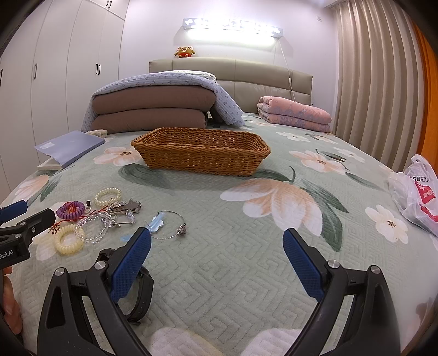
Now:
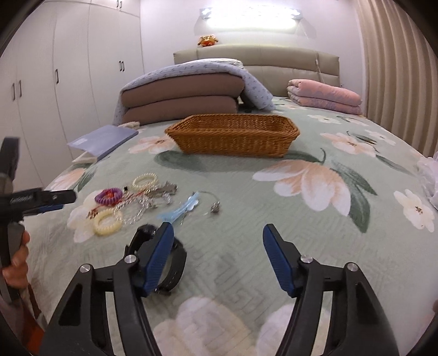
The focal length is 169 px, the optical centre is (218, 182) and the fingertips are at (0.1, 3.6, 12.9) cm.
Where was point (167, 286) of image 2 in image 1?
[136, 317]
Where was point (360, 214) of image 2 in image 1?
[332, 233]
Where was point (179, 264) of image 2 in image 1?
[146, 293]
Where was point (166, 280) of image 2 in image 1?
[135, 310]
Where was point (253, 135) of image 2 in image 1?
[222, 153]
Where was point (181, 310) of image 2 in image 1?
[154, 340]
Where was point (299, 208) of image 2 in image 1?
[270, 230]
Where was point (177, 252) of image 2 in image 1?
[143, 280]
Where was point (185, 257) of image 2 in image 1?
[152, 284]
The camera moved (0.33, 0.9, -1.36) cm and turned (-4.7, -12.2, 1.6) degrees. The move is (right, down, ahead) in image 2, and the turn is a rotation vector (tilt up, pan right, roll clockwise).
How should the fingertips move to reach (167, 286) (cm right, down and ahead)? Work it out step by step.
Match in image 1: (136, 317)
Lens distortion: too large to triangulate
Depth: about 12.1 cm
Right of the camera: about -4.4 cm
Down from the camera: about 9.0 cm
Offset = (right, down, depth) - fingertips = (-4.4, 9.0, 12.1) - (0.1, 3.6, 12.9) = (-4.5, 5.4, -0.8) cm
Between the fingers? no
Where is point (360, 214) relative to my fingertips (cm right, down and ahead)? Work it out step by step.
Match in image 1: (332, 233)
Lens distortion: too large to triangulate
Depth: about 18.1 cm
Right of the camera: about 21.2 cm
Down from the camera: about 4.8 cm
Offset = (right, down, depth) - fingertips = (21.2, 4.8, 18.1) - (0.1, 3.6, 12.9) = (21.1, 1.2, 5.2) cm
Between the fingers? no
